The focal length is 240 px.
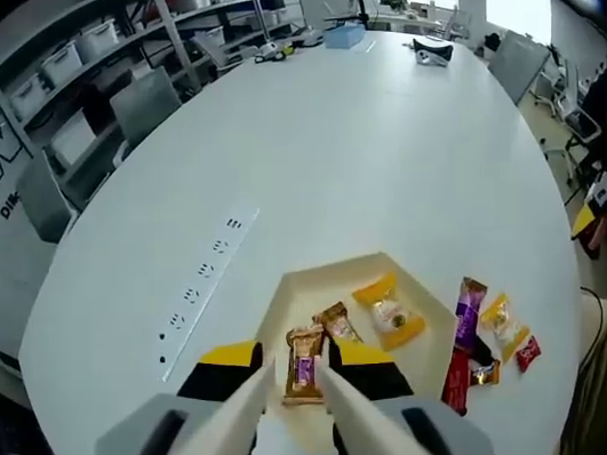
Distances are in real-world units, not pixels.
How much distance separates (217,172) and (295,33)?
1.02m

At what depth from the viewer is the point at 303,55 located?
0.87 m

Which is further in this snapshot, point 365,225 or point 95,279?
point 95,279

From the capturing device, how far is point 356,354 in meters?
0.09

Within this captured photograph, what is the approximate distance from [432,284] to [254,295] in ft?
0.70

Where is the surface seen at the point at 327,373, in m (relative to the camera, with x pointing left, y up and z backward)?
(-0.010, -0.057, -0.082)

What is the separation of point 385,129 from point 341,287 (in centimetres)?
33.3

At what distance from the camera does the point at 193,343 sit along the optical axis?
253 mm

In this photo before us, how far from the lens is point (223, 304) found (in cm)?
27.9

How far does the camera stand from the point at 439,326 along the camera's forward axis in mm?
205

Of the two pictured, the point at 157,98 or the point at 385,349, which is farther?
the point at 157,98

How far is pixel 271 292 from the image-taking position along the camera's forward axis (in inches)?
11.00

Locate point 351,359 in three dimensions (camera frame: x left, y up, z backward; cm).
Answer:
(-2.0, -5.2, -8.4)

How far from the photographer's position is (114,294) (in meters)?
0.32

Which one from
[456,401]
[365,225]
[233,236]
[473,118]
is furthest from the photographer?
[473,118]

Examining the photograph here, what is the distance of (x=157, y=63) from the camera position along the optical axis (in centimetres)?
168.8

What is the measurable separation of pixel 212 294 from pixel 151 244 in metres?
0.18
